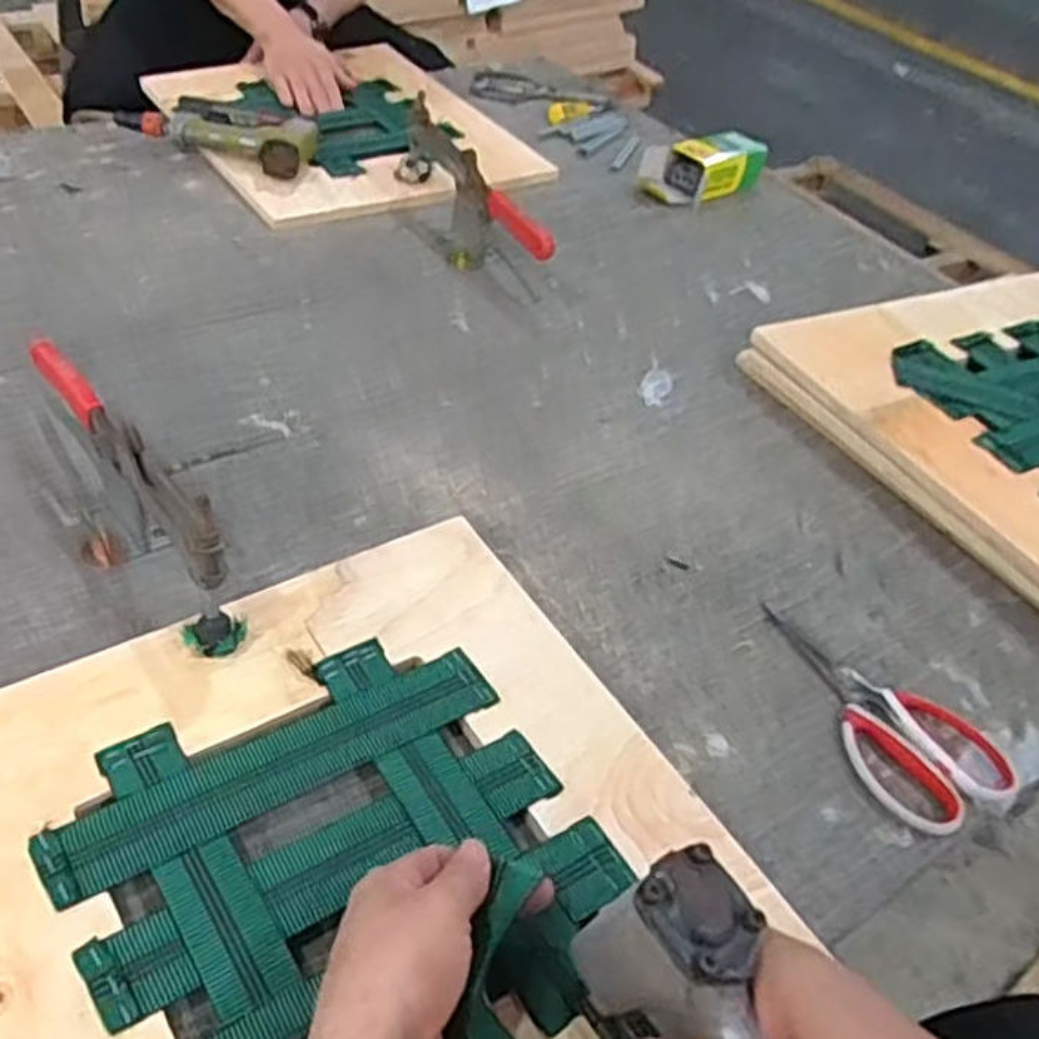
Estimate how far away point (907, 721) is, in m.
0.653
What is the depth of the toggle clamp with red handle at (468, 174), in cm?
105.3
